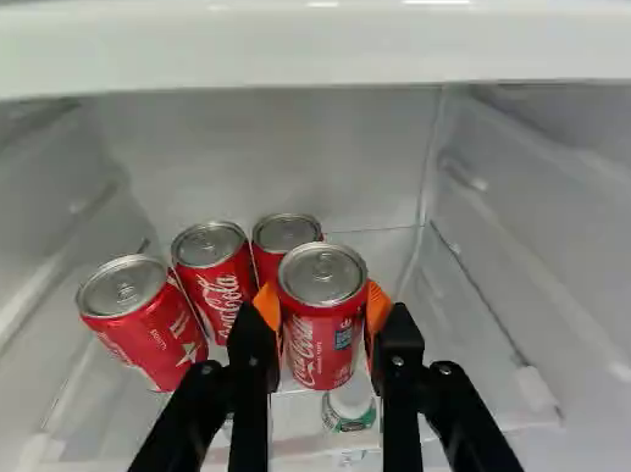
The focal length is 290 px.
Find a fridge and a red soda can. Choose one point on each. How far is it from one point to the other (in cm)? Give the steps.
Fridge: pixel (498, 140), depth: about 26.4 cm
Red soda can: pixel (321, 276), depth: about 14.3 cm
Gap across the image: about 19.5 cm
Depth gap = 26.4 - 14.3 = 12.1 cm
Straight-line distance = sqrt(gap across the image^2 + depth gap^2) = sqrt(19.5^2 + 12.1^2) = 22.9 cm
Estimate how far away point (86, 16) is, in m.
0.05
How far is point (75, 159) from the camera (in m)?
0.27
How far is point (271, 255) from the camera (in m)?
0.21
